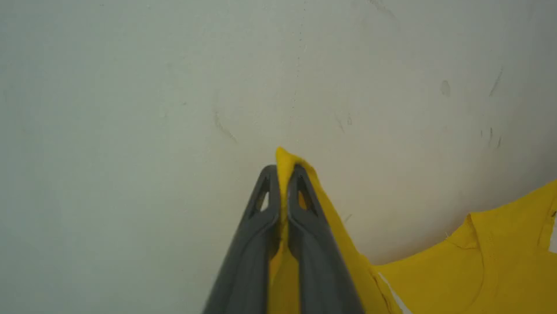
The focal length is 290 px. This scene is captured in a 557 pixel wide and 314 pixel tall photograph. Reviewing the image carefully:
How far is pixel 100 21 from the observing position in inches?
6.84

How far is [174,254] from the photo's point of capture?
0.262 meters

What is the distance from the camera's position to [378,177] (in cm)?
26.7

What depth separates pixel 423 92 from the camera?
0.237 meters

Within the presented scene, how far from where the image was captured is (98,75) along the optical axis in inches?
7.38

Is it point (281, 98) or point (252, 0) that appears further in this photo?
point (281, 98)

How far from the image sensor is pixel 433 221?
0.307 metres

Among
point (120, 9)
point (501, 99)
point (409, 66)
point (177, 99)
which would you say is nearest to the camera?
point (120, 9)

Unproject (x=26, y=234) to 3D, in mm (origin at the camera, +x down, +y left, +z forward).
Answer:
(59, 192, 227)

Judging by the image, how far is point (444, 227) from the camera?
31.4 centimetres

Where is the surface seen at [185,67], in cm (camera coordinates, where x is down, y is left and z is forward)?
(-6.1, 6.3, 19.5)

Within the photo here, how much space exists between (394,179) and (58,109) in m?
0.273

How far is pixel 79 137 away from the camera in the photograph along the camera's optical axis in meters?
0.203

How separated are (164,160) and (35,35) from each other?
0.362 ft

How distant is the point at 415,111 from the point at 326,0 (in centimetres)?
12.2

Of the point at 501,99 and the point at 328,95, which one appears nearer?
the point at 328,95

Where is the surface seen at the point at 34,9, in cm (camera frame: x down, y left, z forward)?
(-8.7, 14.5, 16.4)

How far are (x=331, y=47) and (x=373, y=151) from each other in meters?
0.100

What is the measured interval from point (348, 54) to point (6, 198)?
0.890 feet

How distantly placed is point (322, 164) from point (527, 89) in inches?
8.42

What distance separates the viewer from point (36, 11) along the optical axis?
165 mm

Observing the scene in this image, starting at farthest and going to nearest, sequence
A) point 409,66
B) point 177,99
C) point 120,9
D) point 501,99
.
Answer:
1. point 501,99
2. point 409,66
3. point 177,99
4. point 120,9

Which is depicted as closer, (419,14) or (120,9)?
(120,9)
